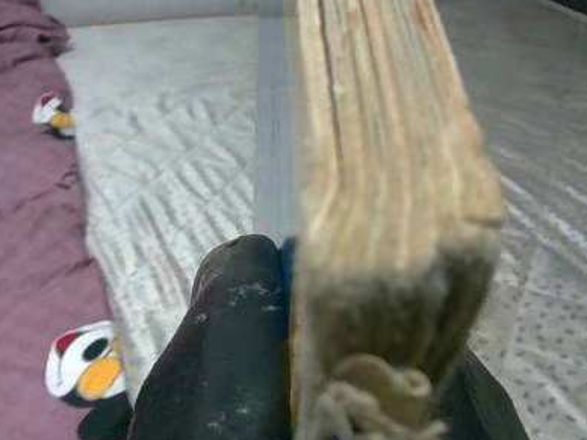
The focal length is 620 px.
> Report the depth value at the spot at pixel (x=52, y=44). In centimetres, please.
108.2
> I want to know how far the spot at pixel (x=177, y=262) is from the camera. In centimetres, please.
67.0
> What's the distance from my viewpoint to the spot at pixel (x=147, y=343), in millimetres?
572
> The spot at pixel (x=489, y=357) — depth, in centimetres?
58.2
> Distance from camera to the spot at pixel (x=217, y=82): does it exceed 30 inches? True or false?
true
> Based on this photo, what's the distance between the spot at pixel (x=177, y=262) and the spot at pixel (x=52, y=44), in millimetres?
627
